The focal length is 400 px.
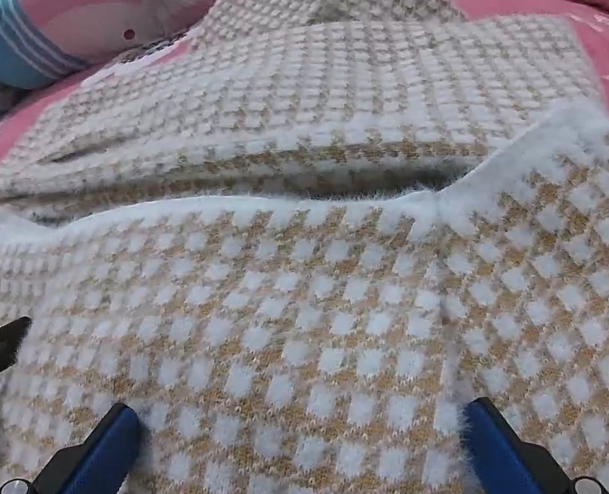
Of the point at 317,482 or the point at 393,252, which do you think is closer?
the point at 317,482

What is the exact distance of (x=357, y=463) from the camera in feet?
0.296

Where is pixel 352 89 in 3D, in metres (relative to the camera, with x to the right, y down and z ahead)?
(0.025, -0.085, 0.200)

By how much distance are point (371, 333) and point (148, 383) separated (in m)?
0.069

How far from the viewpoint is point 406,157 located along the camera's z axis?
142 mm

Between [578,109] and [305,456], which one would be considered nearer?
[305,456]

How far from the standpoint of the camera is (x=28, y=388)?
0.120 meters

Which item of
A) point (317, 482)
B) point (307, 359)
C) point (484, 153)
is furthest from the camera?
point (484, 153)

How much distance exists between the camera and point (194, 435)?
9.6cm

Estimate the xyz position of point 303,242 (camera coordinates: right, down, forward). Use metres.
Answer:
(0.000, -0.002, 0.135)

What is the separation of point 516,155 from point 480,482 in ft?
0.344

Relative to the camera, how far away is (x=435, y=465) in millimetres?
86

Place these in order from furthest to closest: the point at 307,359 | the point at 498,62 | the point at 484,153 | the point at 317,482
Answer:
the point at 498,62 > the point at 484,153 > the point at 307,359 > the point at 317,482

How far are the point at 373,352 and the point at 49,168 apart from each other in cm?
24.0

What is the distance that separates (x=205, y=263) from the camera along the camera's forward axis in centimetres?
13.4

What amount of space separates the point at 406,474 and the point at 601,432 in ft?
0.183

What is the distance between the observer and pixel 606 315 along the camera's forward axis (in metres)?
0.092

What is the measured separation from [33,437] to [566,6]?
653 millimetres

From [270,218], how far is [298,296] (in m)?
0.033

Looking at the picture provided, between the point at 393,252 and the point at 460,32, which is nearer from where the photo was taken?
the point at 393,252

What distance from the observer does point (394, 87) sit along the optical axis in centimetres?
19.7

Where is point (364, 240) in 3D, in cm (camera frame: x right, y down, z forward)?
(2.0, -0.2, 13.3)

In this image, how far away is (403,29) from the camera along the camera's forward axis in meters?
0.232
